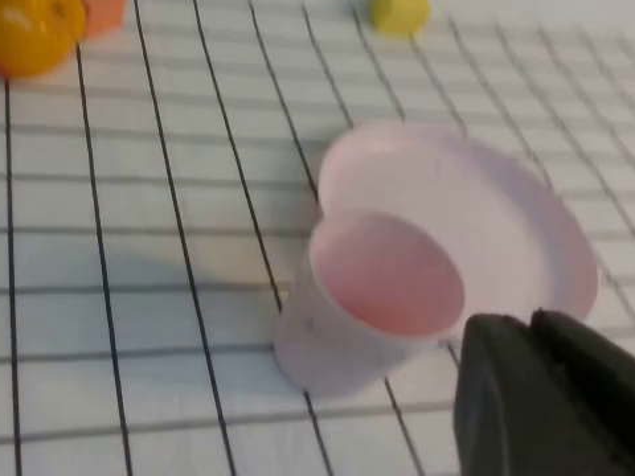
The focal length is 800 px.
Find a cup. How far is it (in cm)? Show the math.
Location: (376, 296)
Opposite edges: (339, 395), (406, 222)
Size in pixels = sqrt((406 - 339)**2 + (395 - 222)**2) = 186 px
True size ~ 9.3 cm
Distance from the camera = focal length * true size / size in pixels = 800 * 9.3 / 186 = 40.0 cm
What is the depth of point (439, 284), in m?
0.385
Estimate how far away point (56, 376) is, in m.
0.381
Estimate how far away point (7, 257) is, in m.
0.418
